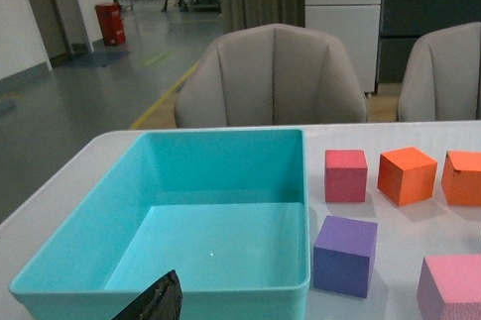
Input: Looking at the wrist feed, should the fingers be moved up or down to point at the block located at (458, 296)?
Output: down
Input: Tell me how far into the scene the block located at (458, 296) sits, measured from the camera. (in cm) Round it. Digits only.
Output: 34
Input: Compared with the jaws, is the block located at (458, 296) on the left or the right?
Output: right
